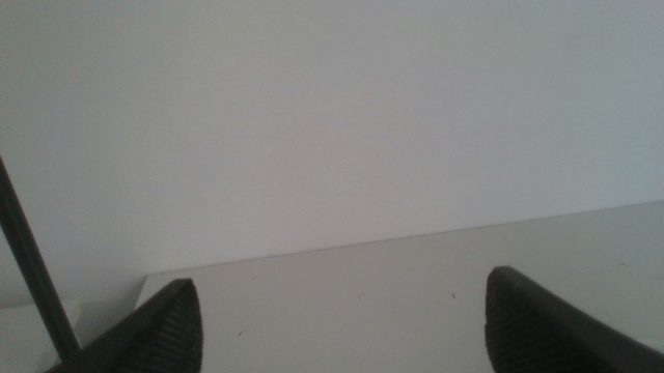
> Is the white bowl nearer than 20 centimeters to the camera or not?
I don't see any white bowl in this image.
